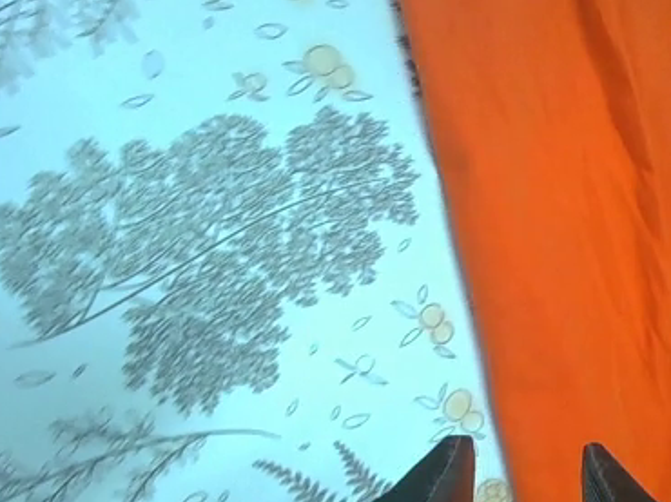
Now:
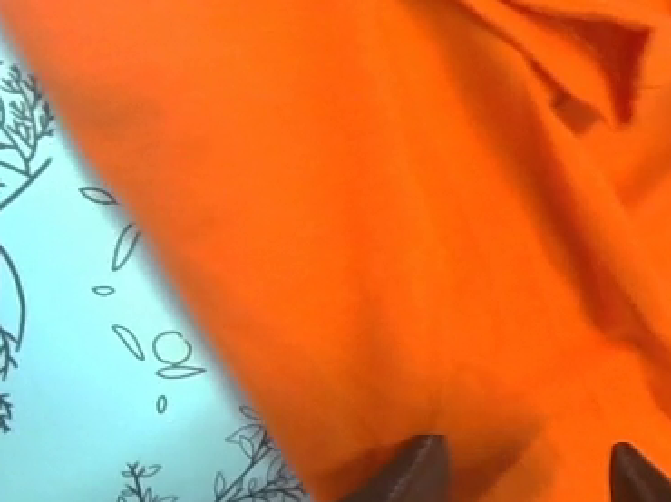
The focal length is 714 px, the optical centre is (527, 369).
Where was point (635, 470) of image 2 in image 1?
on the gripper
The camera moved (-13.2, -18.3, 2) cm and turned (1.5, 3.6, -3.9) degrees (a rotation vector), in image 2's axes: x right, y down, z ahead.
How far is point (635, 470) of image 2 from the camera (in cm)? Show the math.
In image 1: it moves with the camera, so can't triangulate
Depth ~ 12.1 cm
